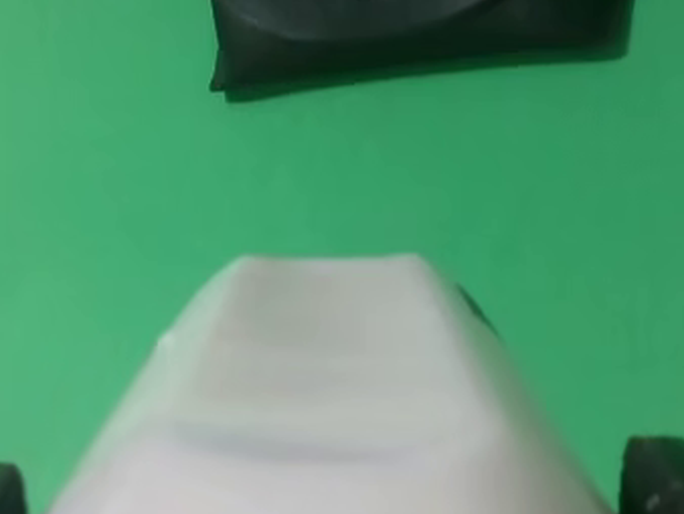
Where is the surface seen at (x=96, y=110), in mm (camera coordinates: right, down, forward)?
(-116, -69, 566)

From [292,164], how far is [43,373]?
0.458 feet

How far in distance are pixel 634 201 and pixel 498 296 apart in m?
0.055

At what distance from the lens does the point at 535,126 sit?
443mm

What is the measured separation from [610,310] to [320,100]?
0.158m

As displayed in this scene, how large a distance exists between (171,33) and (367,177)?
0.474 ft

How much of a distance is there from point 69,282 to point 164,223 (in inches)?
2.07

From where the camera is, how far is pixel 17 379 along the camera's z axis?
0.523 m

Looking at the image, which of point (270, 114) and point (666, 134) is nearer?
point (666, 134)

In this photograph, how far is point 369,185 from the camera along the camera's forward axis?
18.52 inches

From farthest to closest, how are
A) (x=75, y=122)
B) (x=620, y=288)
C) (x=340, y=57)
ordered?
1. (x=75, y=122)
2. (x=340, y=57)
3. (x=620, y=288)

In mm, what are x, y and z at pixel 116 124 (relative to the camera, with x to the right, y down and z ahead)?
(-104, -61, 554)

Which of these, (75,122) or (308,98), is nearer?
(308,98)

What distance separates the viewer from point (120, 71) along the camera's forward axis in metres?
0.567

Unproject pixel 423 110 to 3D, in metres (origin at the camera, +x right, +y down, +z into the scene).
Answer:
(0.032, -0.057, 0.471)

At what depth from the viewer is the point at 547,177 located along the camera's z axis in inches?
17.05

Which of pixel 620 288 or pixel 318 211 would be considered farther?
pixel 318 211

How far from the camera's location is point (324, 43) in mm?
474

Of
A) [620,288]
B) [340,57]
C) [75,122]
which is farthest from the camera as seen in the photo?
[75,122]

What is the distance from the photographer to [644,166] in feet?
1.364

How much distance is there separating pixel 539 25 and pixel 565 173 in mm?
57

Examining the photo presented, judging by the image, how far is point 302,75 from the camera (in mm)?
496

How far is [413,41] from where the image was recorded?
18.13 inches
